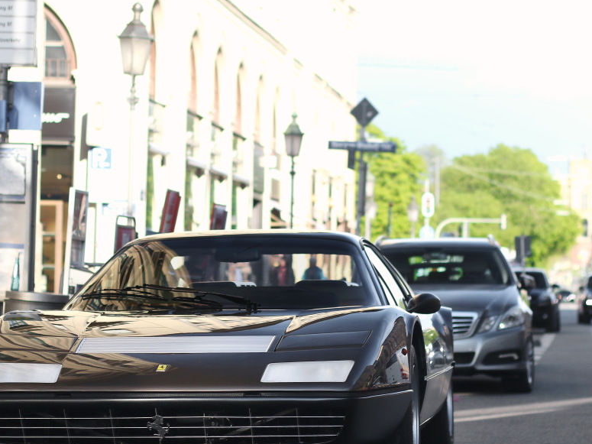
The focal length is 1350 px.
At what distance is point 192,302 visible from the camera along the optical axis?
22.5 ft

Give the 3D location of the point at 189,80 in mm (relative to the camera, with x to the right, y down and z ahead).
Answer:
(-2739, -3644, 34966)

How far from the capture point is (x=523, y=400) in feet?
43.8

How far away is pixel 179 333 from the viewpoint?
6222 mm

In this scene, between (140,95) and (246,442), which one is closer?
(246,442)

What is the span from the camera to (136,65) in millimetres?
20252

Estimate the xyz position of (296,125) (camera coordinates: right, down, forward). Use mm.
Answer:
(0, -2167, 30532)

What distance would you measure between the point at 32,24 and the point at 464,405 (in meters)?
5.45

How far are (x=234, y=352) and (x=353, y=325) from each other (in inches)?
24.8

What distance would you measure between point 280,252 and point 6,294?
3.23 m

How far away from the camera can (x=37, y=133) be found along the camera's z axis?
21.3 meters

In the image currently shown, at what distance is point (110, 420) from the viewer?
5924 millimetres

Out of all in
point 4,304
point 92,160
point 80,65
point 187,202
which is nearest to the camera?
point 4,304

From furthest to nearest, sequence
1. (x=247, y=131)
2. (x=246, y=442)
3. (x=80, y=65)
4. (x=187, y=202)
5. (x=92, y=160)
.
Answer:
(x=247, y=131), (x=187, y=202), (x=80, y=65), (x=92, y=160), (x=246, y=442)

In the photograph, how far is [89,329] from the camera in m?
6.38

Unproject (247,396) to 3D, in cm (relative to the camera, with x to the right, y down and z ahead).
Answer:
(-21, 76, 588)

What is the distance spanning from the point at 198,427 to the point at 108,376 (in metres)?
0.45

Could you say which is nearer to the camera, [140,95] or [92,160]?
[92,160]

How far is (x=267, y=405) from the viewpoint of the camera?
19.3ft

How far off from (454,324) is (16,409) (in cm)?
827

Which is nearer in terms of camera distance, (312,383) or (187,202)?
(312,383)

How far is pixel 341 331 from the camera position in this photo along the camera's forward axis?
6.24m

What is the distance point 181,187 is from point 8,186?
68.3ft
